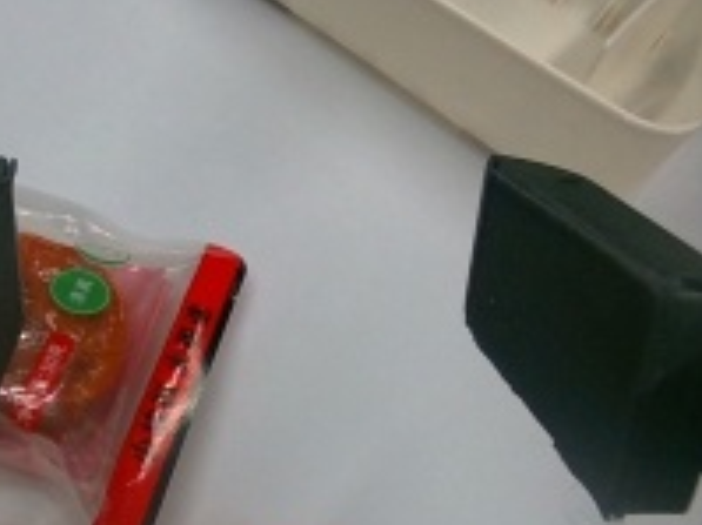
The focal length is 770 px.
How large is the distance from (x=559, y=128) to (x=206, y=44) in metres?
0.143

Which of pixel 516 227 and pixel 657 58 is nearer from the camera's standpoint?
pixel 516 227

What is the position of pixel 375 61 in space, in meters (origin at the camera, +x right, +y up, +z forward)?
(0.009, 0.084, 0.325)

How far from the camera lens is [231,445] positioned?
0.218m

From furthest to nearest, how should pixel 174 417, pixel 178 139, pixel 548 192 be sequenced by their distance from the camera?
1. pixel 178 139
2. pixel 174 417
3. pixel 548 192

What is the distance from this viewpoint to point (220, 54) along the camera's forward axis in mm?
316

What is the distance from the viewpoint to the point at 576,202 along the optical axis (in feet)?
0.318

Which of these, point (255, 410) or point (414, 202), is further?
point (414, 202)

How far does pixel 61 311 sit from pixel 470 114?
0.597 feet

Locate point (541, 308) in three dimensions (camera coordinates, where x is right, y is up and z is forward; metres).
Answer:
(0.022, -0.005, 0.097)

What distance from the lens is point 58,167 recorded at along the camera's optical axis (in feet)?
0.840

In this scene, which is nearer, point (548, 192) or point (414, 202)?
point (548, 192)

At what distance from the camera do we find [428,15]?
0.293 m

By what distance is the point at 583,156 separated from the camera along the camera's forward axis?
0.293 metres

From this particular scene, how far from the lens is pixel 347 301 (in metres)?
0.262

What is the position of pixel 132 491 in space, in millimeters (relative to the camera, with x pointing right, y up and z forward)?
(-54, -57, 185)

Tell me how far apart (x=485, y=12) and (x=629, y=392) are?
328 mm

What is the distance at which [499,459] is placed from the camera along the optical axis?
24.4 centimetres

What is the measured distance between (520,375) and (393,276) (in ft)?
0.567

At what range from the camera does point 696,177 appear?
0.356 m

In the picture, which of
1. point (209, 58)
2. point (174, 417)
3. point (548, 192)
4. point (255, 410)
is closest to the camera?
point (548, 192)

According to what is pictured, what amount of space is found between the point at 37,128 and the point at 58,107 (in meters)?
0.014

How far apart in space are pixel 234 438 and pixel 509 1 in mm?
272
